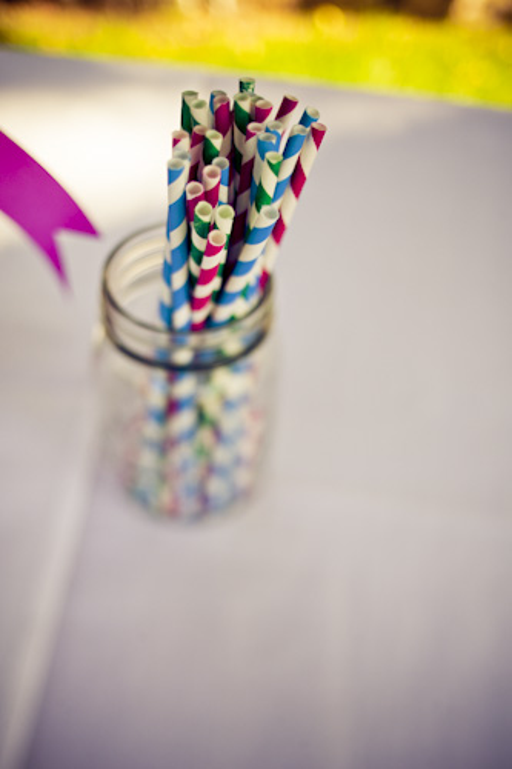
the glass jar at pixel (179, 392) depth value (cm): 49.6
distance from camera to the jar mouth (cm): 46.0
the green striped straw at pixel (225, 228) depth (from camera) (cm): 41.9
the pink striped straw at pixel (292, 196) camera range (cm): 44.9
